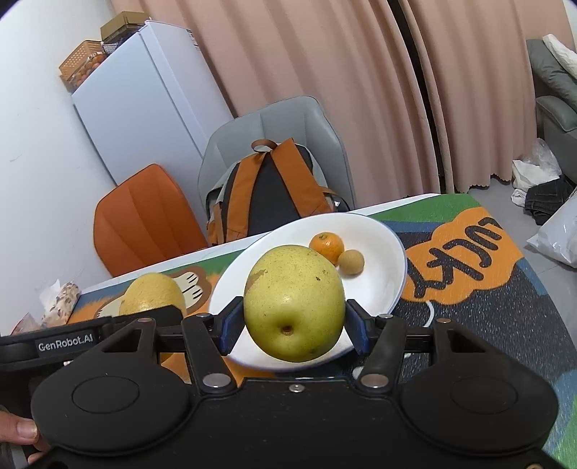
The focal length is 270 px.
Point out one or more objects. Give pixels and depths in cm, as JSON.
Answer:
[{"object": "little brown round fruit", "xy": [351, 262], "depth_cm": 26.8}]

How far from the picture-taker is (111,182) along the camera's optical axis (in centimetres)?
104.7

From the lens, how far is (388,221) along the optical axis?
0.336 metres

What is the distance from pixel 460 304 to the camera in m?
0.201

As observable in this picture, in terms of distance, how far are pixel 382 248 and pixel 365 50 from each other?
4.114ft

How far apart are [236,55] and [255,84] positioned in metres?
0.197

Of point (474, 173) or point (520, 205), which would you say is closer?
point (520, 205)

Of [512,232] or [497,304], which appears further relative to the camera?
[512,232]

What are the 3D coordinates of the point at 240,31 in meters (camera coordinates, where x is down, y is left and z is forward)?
(-1.044, 0.279, 1.041)

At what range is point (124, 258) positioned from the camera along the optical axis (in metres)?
0.961

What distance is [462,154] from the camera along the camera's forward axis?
4.133 feet

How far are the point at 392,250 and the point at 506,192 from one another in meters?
1.609

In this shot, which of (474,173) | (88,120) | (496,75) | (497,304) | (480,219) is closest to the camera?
(497,304)

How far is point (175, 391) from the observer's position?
0.049 metres

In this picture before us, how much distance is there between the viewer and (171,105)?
85.6cm

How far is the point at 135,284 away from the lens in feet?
0.617

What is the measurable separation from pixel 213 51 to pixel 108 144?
27.49 inches

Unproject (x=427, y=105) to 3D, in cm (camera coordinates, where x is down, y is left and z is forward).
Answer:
(-69.8, -69.4, 117.0)
